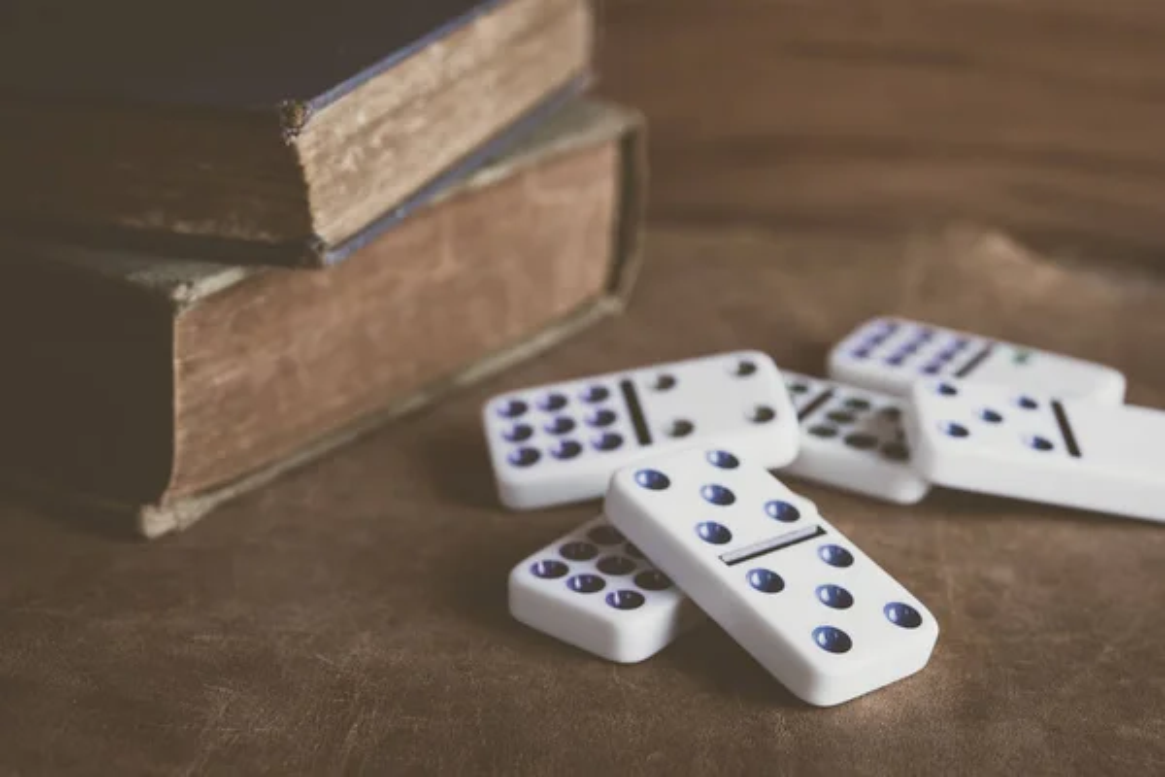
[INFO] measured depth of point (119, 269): 31 centimetres
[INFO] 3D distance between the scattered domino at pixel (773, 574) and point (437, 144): 9 centimetres
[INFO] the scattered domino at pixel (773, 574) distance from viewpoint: 29 centimetres
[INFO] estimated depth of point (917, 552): 32 centimetres
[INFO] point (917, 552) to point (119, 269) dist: 12 centimetres
